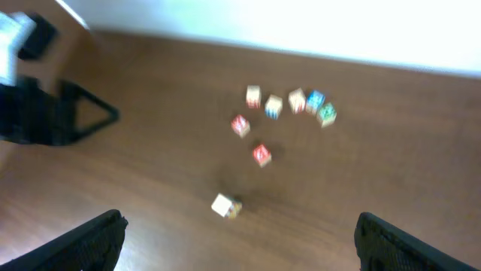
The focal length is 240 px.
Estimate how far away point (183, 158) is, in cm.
60.6
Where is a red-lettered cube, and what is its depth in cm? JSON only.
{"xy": [261, 153], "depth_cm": 53.1}
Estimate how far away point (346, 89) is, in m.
0.57
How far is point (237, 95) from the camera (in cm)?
63.7
